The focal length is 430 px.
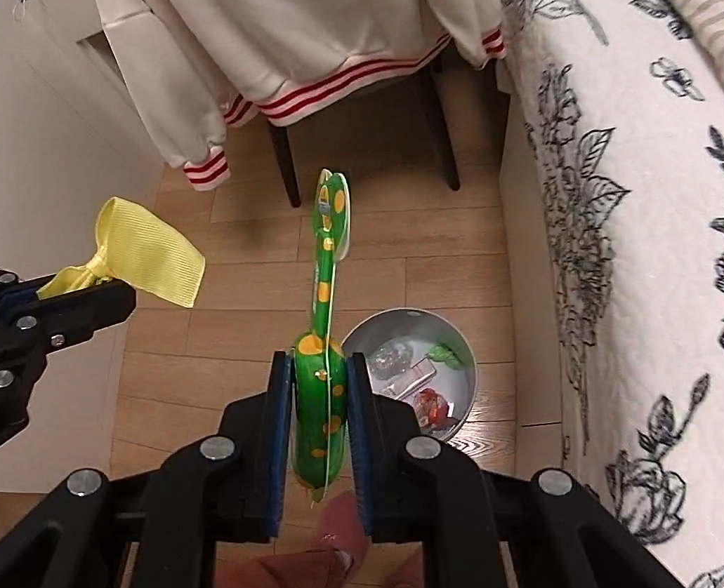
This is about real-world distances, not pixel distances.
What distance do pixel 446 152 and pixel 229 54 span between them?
0.558 m

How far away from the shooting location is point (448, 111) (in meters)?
1.103

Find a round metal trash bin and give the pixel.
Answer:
(465,368)

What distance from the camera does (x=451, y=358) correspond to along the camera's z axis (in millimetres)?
865

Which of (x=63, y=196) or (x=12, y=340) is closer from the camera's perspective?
(x=12, y=340)

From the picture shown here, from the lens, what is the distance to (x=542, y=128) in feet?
1.538

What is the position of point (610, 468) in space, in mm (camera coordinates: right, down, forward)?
(204, 144, 289)

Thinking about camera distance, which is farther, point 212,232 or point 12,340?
point 212,232

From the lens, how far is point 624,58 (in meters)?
0.329

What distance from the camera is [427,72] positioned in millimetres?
713

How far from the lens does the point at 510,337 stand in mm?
898

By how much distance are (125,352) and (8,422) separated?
3.660ft

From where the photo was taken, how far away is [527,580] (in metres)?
0.063

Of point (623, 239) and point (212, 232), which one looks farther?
point (212, 232)

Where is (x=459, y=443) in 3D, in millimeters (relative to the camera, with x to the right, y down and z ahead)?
(206, 310, 846)

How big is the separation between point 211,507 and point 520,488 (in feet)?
0.196

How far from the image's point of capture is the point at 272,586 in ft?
1.538

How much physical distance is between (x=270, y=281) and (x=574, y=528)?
1.013 meters
